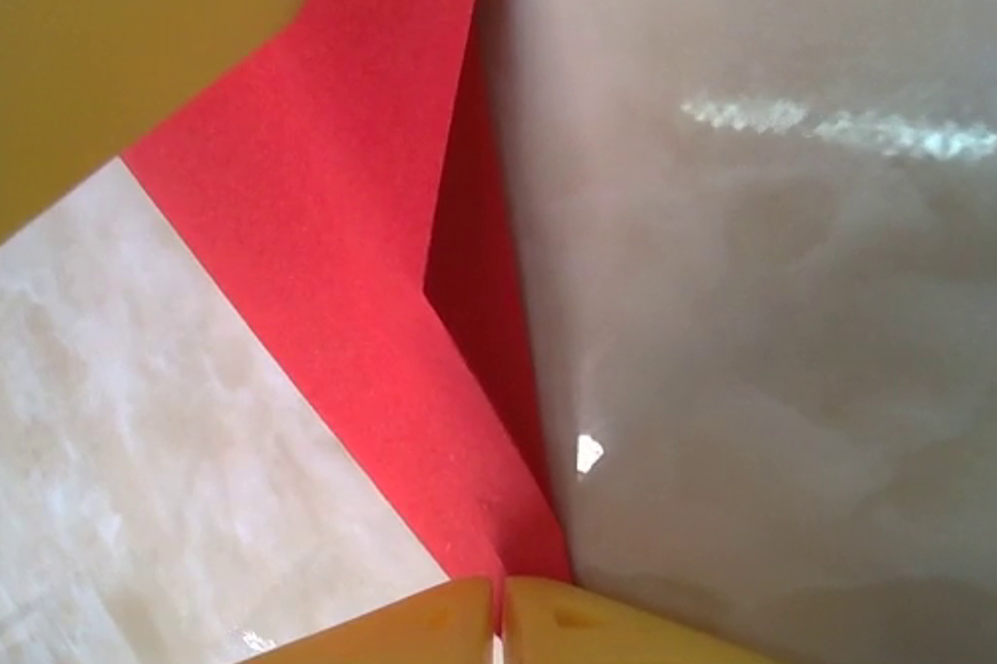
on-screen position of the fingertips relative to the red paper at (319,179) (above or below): below
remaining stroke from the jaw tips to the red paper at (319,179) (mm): 21
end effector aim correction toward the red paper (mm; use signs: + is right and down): [-22, -47]
